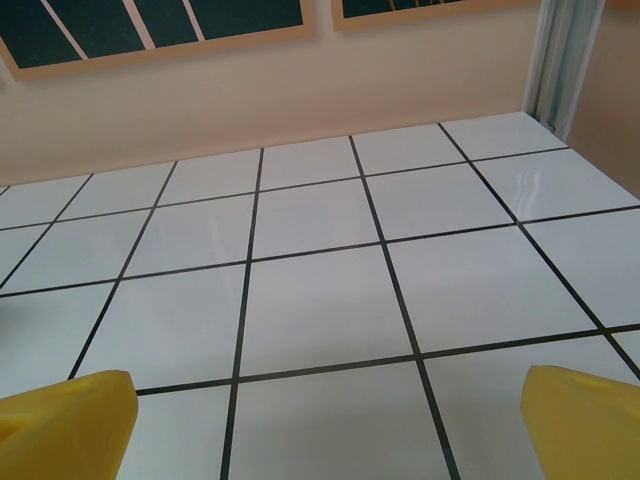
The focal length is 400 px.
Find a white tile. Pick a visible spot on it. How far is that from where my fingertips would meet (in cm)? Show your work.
Where the fingertips would meet: at (328, 390), depth ≈ 9.3 cm
White tile: at (354, 424), depth ≈ 18.7 cm
Ahead = object depth − fingertip depth = 18.7 − 9.3 = 9.4 cm
Right of the fingertips ≈ 1.5 cm
Down from the fingertips ≈ 5.2 cm
Distance = √(ahead² + right² + down²) = √(9.4² + 1.5² + 5.2²) = 10.8 cm
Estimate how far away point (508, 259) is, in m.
0.26
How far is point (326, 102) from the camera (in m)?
0.46
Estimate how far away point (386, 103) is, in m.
0.46
